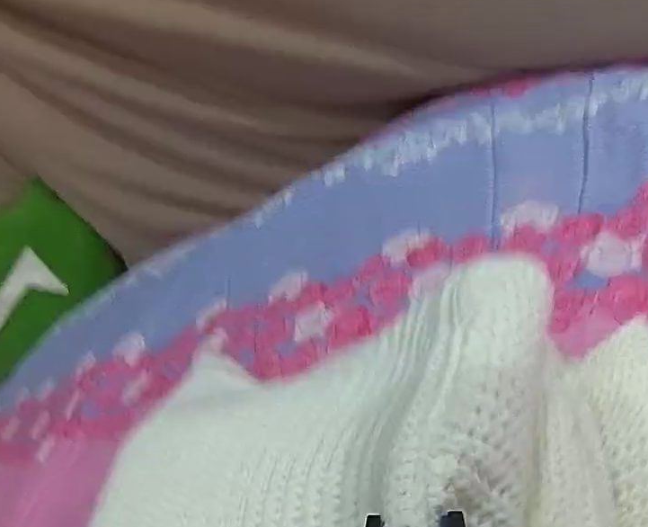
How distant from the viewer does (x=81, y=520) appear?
0.29 meters

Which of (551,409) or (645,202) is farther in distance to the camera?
(645,202)

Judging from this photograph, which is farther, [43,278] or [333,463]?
[43,278]

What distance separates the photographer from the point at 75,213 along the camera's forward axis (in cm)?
75.3

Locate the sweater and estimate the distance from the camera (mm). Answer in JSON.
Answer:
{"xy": [251, 512], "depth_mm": 153}

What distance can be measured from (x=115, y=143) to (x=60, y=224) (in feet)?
0.64

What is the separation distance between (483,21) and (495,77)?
0.06 m

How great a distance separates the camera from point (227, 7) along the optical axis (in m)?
0.46

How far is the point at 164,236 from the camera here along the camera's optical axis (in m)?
0.70

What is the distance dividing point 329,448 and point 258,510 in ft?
0.10

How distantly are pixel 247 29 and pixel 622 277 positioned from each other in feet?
1.28

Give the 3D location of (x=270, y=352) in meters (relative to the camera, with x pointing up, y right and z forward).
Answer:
(-0.051, -0.032, 0.319)

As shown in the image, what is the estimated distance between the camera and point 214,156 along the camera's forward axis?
0.59m

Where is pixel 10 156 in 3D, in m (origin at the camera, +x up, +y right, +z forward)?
(0.176, -0.459, 0.697)

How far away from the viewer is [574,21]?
14.88 inches

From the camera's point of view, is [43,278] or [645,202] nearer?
[645,202]

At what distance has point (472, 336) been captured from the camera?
154 mm

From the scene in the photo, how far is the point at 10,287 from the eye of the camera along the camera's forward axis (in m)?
0.73
